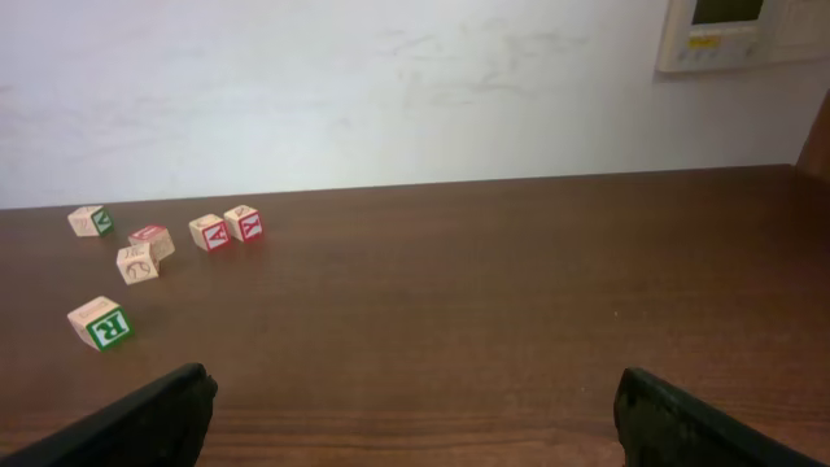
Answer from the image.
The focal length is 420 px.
Going 4 in along the direction the fingers point: short of the block at x=99, y=322 still? Reply YES or NO.

YES

Operator check: the block at x=99, y=322 left or right of TCP? Reply in plain English.

With respect to the fingers, the block at x=99, y=322 is located on the left.

